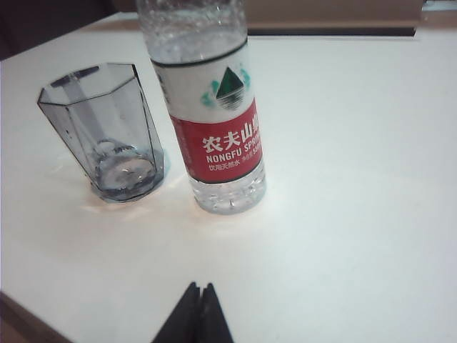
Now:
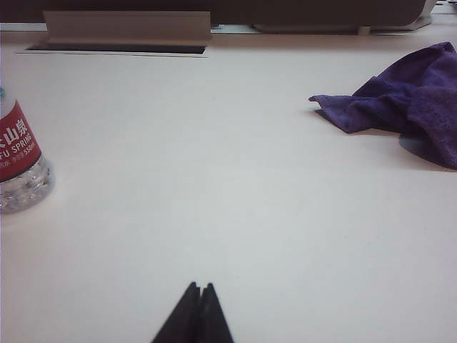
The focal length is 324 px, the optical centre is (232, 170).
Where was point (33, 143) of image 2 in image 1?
[259, 143]
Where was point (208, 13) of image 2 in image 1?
out of view
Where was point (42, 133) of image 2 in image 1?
hidden
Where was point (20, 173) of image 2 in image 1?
[245, 174]
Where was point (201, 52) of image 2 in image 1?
[413, 34]
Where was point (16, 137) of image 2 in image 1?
[250, 134]
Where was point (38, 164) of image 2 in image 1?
[259, 167]
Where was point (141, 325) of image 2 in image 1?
out of view
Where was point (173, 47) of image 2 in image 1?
[371, 29]
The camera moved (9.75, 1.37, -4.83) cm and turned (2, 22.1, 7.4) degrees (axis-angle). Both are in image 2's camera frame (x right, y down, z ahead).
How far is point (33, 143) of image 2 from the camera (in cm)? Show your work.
In image 1: (259, 143)
Lens distortion: small
Corrected for the turn = (259, 143) rotated by (-2, -22.1, -7.4) degrees = (128, 159)
Disparity in x = 128 - 33 = 95 px
Pixels from centre = 128 - 232 = -104 px
Depth = (focal length · move right - pixels from centre · move ahead) / disparity = (324 · 9.75 - (-104) · (-4.83)) / 95 = (3159 - 502.32) / 95 = 2656.68 / 95 = 28.0 cm
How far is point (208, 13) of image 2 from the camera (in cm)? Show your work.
In image 1: out of view, so can't triangulate
Depth by eye ≈ 66.3 cm
